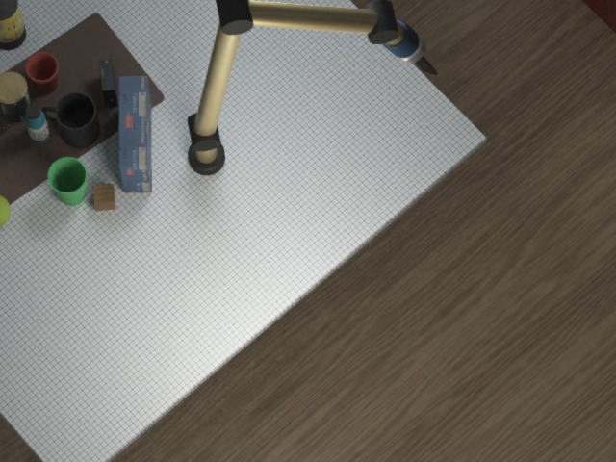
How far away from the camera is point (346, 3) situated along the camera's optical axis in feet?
15.526

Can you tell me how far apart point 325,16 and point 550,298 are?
1.576m

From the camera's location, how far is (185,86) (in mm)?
4663

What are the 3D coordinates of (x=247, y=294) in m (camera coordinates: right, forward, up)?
(-0.126, 4.504, -0.132)

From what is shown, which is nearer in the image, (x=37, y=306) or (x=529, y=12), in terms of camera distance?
(x=37, y=306)

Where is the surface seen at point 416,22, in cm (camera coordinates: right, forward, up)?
(28.3, 564.0, 54.5)

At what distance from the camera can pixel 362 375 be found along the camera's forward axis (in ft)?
17.438

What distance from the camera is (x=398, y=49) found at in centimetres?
418.2

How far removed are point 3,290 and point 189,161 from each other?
0.476 meters

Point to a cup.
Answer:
[42, 71]

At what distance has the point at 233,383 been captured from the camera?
530.6 cm

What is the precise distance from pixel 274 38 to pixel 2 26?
590mm

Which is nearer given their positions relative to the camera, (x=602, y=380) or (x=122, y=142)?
(x=122, y=142)

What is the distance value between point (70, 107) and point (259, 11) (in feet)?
2.547

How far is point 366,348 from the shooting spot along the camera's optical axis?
210.18 inches

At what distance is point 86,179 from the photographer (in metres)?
4.476

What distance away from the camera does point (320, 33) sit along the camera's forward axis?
470.8 centimetres
